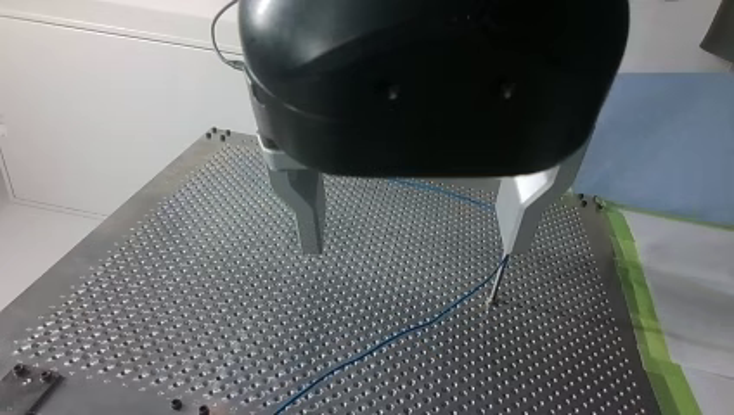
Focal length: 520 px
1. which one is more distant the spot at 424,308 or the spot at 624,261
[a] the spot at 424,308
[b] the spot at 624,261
b
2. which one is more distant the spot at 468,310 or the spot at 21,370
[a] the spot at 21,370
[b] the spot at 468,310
b
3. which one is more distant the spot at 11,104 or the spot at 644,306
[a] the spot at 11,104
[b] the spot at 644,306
a
